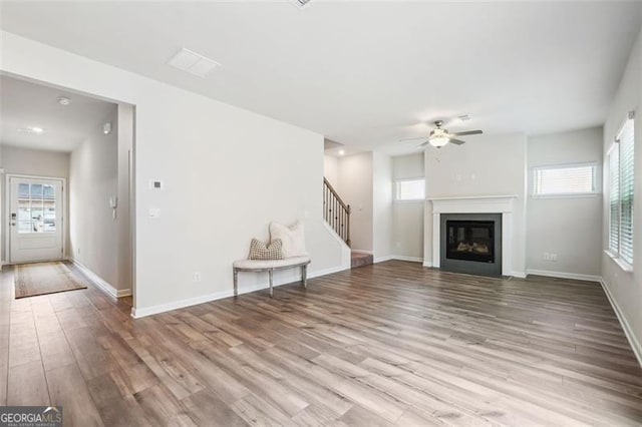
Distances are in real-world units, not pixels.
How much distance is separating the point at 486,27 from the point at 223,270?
4.24m

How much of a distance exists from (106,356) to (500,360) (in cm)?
337

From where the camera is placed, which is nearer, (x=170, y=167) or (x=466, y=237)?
(x=170, y=167)

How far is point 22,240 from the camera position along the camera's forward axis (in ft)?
23.9

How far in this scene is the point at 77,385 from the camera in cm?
211

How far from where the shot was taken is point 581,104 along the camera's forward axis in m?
4.37

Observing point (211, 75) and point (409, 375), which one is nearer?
point (409, 375)

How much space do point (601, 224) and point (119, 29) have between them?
7771 mm

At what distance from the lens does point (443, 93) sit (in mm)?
4000

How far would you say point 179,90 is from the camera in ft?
12.8

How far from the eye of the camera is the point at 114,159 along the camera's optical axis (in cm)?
466

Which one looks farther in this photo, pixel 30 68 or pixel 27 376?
pixel 30 68

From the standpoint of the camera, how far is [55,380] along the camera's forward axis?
217cm

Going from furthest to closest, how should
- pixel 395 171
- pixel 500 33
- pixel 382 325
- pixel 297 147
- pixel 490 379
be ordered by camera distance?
1. pixel 395 171
2. pixel 297 147
3. pixel 382 325
4. pixel 500 33
5. pixel 490 379

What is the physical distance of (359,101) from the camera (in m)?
4.34

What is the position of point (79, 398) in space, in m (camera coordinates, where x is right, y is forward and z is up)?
(-1.61, 1.96, -1.23)

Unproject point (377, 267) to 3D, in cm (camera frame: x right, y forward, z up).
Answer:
(134, 693, -127)

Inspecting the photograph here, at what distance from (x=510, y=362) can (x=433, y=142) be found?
11.4 ft

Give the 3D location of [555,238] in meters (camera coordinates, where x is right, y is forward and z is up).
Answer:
(4.70, 5.89, -0.49)

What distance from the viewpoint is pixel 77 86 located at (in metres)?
3.12

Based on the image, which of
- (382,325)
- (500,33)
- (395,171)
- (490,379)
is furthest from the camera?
(395,171)

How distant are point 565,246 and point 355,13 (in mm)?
6083

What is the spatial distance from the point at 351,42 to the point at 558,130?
17.1ft
